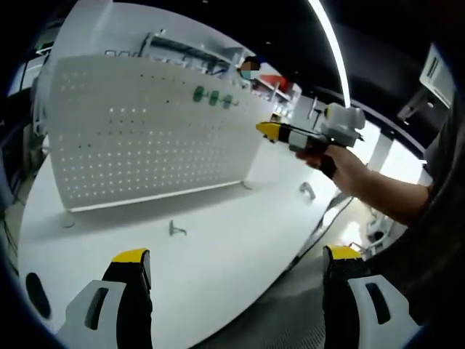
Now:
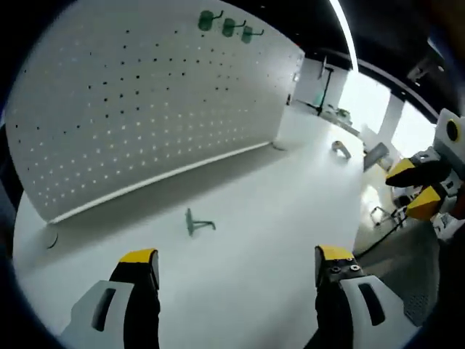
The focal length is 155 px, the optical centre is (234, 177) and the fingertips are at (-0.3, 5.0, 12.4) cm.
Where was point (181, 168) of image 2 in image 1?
[170, 193]
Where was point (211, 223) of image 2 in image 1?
[184, 231]
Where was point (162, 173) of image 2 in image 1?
[156, 194]
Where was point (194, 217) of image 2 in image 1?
[174, 226]
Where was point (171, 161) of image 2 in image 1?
[164, 187]
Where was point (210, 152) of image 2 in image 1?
[193, 183]
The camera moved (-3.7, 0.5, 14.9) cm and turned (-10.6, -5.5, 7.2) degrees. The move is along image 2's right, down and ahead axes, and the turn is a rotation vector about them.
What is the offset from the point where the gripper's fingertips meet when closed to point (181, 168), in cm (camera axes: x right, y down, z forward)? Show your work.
Match in image 1: (170, 193)
Lens distortion: small
With the camera's turn undone = (170, 193) rotated by (10.6, 5.5, -7.2) degrees = (188, 171)
Parallax in x = 188 − 181 = 7 px, too small to triangulate
Depth by eye ≈ 32.5 cm
Right of the camera ≈ -11.7 cm
Down from the camera ≈ -2.1 cm
From the fingertips = (right, down, depth) − fingertips = (-11.7, -2.1, 32.5) − (-0.3, 5.0, 12.4) = (-11.4, -7.1, 20.1) cm
Between the fingers? no
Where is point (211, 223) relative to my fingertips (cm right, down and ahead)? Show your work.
Match in image 1: (184, 231)
Lens distortion: too large to triangulate
Depth by eye ≈ 23.8 cm
Right of the camera ≈ -3.7 cm
Down from the camera ≈ 7.3 cm
From the fingertips = (right, down, depth) − fingertips = (-3.7, 7.3, 23.8) − (-0.3, 5.0, 12.4) = (-3.4, 2.3, 11.4) cm
Between the fingers? no
